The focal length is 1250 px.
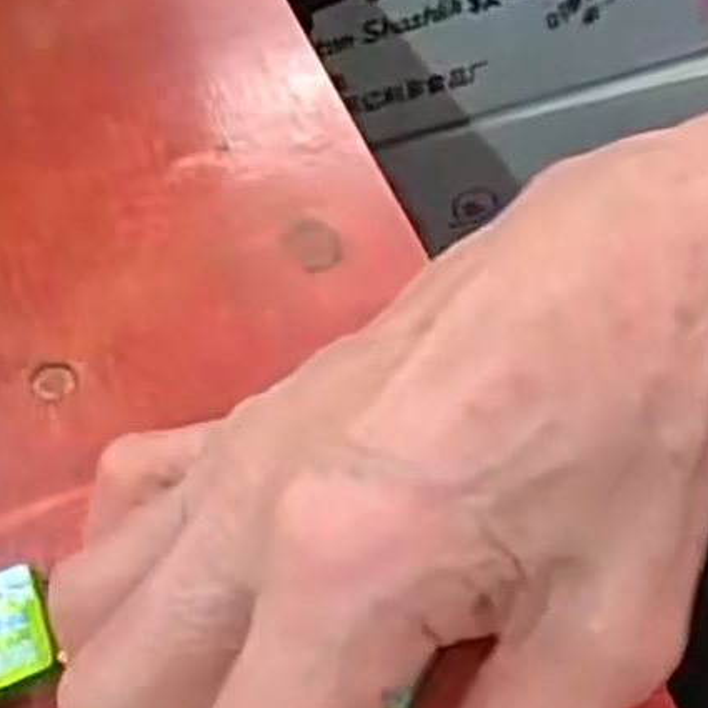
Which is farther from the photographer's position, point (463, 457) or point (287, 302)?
point (287, 302)

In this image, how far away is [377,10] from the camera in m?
0.785

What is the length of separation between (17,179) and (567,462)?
21.1 cm

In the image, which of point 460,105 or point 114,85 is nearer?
point 114,85

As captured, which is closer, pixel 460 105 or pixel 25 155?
pixel 25 155

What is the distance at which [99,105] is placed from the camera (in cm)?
35.6

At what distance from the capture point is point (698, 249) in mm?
197

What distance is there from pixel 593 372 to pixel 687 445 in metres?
0.018

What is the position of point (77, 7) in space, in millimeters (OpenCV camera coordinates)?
(-85, -108, 390)

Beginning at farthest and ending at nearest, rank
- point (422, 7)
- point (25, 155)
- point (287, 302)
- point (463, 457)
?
point (422, 7) > point (25, 155) > point (287, 302) > point (463, 457)

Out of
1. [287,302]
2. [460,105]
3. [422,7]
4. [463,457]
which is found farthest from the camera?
[460,105]

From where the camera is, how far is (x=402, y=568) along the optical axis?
0.170 meters

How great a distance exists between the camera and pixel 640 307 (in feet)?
0.624

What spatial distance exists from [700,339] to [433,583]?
5.7 centimetres

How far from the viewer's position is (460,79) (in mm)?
848

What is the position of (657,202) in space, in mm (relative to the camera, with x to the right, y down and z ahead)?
(51, -25, 205)

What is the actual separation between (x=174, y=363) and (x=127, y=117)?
93 millimetres

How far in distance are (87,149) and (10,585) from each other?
0.452 ft

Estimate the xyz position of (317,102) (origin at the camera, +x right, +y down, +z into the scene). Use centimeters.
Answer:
(-1.0, -6.8, 33.9)

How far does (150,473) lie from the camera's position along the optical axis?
22.7cm

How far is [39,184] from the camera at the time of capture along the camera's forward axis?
338mm

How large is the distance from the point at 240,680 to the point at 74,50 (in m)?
0.248

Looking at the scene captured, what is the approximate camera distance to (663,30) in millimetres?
871
